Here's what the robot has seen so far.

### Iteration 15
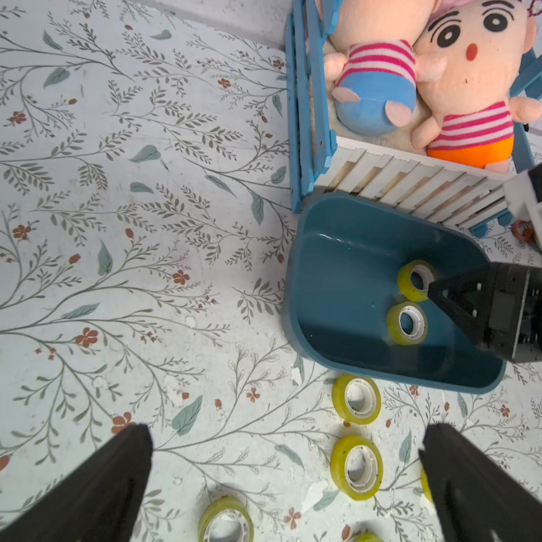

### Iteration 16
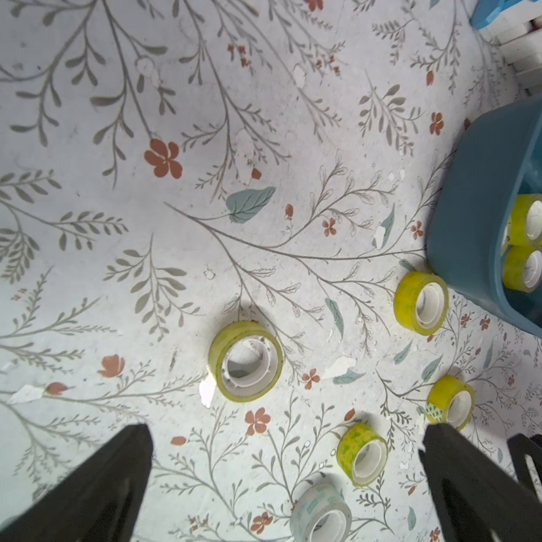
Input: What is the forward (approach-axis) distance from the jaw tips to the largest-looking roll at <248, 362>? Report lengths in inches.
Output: 3.5 inches
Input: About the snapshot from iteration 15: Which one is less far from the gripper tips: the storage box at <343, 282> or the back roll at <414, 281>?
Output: the storage box
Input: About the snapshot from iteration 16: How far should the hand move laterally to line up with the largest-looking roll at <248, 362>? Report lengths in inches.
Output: left 1.2 inches
